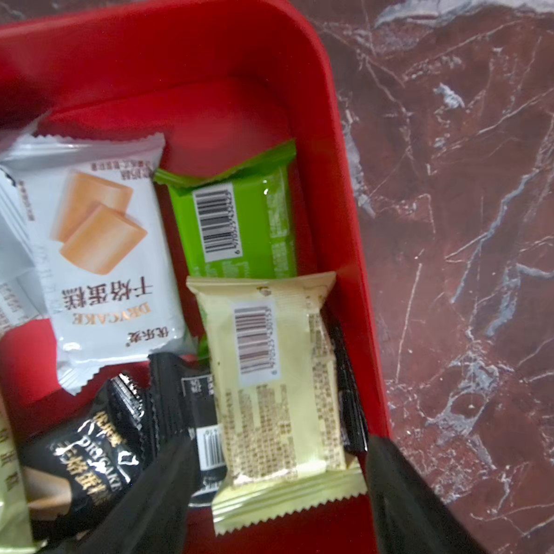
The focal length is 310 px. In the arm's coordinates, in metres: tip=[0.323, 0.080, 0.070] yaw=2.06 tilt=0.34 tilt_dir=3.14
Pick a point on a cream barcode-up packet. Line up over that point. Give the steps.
Cream barcode-up packet: pixel (274, 376)
Where the gripper would land: (275, 429)
Gap right in the picture ≈ 0.000 m
Gap up in the picture ≈ 0.016 m
Picture right, in the arm's axes = (cos(yaw), sin(yaw)) = (cos(2.06), sin(2.06)) = (-0.470, 0.883)
Picture up, in the arm's axes = (-sin(yaw), cos(yaw)) = (-0.883, -0.470)
Move = gap right · picture right + gap up · picture up = 0.000 · (-0.470, 0.883) + 0.016 · (-0.883, -0.470) = (-0.014, -0.008) m
Goal = tip + move = (0.323, 0.080) + (-0.014, -0.008) = (0.309, 0.072) m
Length of the move = √((-0.014)² + (-0.008)²) = 0.016 m
Already lined up (within 0.02 m)? 0.016 < 0.02, so yes
